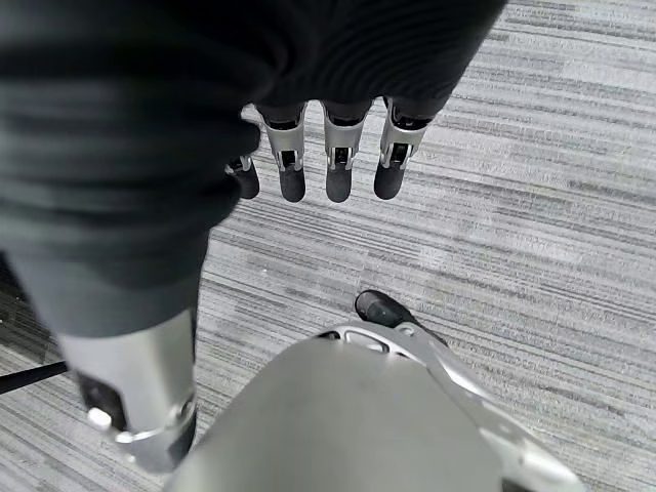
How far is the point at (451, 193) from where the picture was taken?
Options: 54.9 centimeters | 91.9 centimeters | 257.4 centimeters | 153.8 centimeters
54.9 centimeters
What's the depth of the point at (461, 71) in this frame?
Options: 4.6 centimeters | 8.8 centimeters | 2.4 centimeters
8.8 centimeters
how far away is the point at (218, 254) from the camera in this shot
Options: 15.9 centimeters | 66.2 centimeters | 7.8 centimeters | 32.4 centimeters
66.2 centimeters
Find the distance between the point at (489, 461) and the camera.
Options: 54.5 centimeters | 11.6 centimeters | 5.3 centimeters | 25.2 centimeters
11.6 centimeters
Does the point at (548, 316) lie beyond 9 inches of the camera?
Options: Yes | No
Yes
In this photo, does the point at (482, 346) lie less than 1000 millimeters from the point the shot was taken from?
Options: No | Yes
Yes
